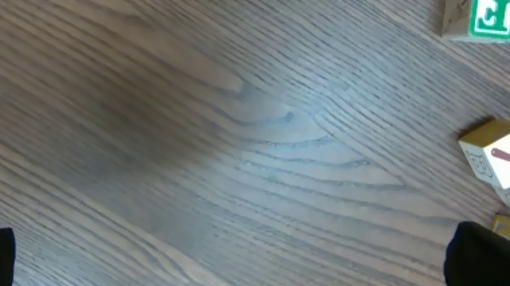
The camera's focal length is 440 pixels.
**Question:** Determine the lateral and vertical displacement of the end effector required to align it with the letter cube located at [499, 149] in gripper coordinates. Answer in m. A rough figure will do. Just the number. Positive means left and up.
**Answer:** [-0.18, -0.08]

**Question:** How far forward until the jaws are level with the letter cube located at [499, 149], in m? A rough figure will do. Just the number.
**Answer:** 0.16

